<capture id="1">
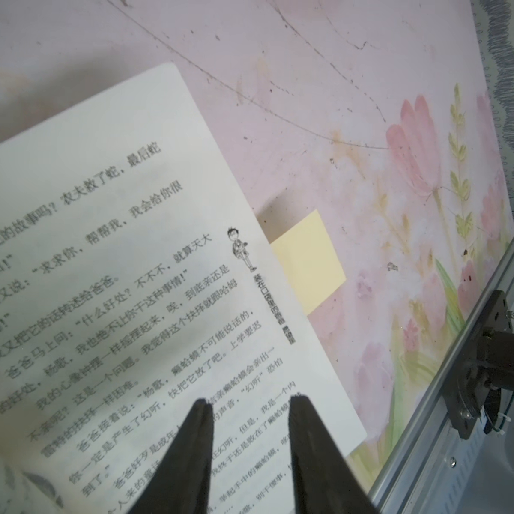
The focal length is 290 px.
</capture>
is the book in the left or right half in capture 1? left
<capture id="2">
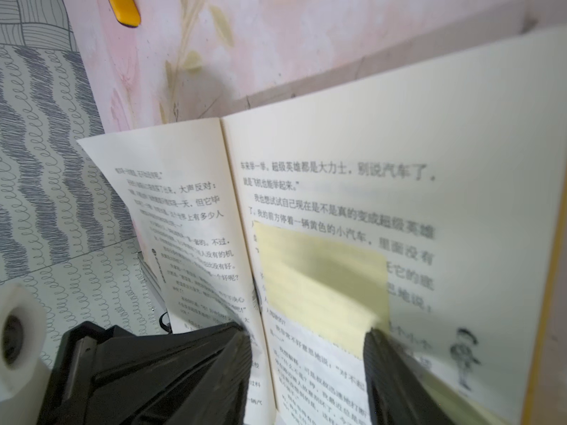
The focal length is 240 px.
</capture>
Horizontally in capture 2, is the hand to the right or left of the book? left
